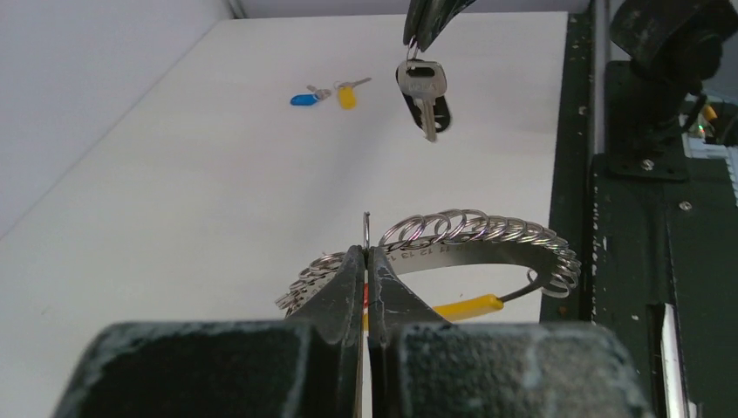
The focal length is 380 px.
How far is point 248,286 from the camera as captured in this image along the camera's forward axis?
401mm

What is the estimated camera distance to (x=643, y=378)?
0.28m

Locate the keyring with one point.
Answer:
(488, 231)

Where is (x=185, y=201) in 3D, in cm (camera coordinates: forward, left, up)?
(50.2, 24.5, 1.0)

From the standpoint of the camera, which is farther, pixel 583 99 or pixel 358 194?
pixel 583 99

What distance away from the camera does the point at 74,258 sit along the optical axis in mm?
477

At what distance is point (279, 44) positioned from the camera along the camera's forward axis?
71.8 centimetres

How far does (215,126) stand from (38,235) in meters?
0.28

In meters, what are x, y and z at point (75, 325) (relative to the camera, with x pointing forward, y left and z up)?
(0.414, 0.325, -0.129)

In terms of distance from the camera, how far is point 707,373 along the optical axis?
10.63 inches

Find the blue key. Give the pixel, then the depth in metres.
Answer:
(304, 99), 0.584 metres

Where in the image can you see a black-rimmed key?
[421, 92]

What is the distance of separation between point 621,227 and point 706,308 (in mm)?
90

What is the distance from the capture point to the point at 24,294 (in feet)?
1.50

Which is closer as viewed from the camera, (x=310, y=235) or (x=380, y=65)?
(x=310, y=235)

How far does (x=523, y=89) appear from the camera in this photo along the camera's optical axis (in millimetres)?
505

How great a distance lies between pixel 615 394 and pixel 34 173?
2.417ft

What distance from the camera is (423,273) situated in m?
0.37

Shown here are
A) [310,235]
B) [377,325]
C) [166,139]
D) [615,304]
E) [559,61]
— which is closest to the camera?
[377,325]

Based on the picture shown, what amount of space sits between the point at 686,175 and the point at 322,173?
39.1 cm
